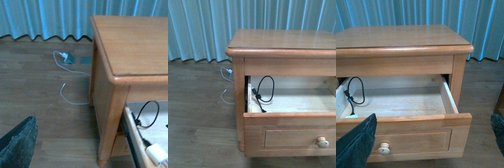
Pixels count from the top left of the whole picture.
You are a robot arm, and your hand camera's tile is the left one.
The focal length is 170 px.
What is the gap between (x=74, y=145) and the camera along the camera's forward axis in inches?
31.51

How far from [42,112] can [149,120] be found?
0.612 metres

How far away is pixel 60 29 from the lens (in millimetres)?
1577

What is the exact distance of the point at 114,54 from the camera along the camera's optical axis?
445 millimetres

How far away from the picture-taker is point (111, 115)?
1.532 ft

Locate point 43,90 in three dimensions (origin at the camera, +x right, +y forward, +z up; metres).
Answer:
(-0.262, 1.098, -0.042)

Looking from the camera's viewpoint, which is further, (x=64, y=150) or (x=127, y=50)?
(x=64, y=150)

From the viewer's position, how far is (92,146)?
2.625ft

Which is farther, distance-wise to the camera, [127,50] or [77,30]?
[77,30]

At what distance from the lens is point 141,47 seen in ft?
1.588

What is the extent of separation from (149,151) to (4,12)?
1.552 m

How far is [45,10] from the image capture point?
1466mm

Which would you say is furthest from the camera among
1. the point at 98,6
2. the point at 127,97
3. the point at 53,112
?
the point at 98,6

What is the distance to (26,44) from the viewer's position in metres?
1.586

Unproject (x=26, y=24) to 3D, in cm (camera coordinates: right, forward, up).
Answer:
(-51.5, 153.6, 53.5)

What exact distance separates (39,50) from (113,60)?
1208mm

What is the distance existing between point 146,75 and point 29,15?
1.372 m

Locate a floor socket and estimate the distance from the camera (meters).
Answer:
(67, 60), 1.365 meters
